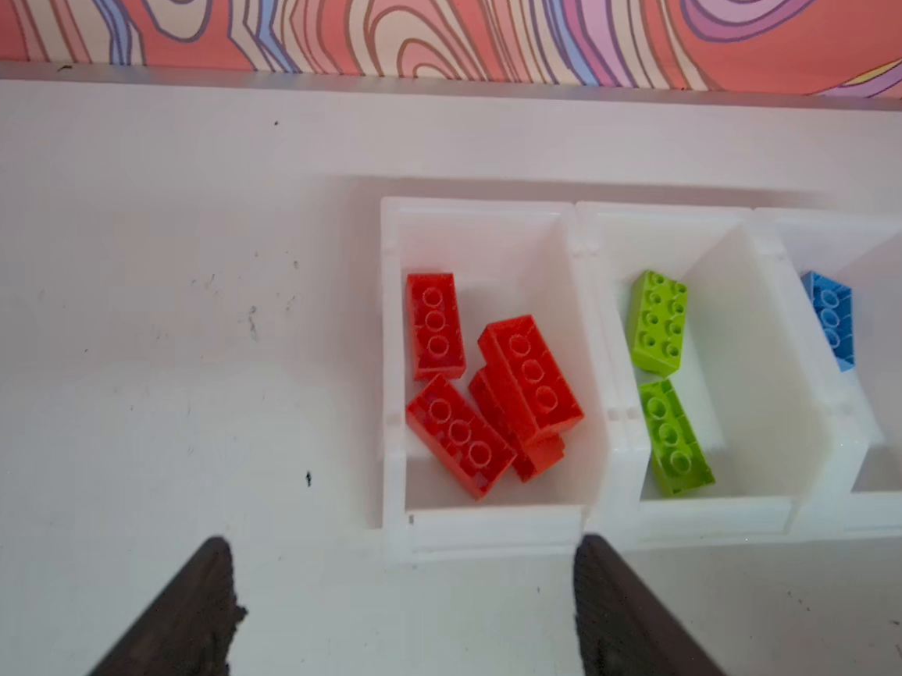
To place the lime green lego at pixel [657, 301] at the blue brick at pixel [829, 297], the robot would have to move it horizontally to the right in the image.
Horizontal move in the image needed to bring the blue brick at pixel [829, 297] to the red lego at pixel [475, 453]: left.
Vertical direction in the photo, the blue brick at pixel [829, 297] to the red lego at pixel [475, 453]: down.
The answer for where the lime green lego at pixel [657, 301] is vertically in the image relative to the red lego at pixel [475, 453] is up.
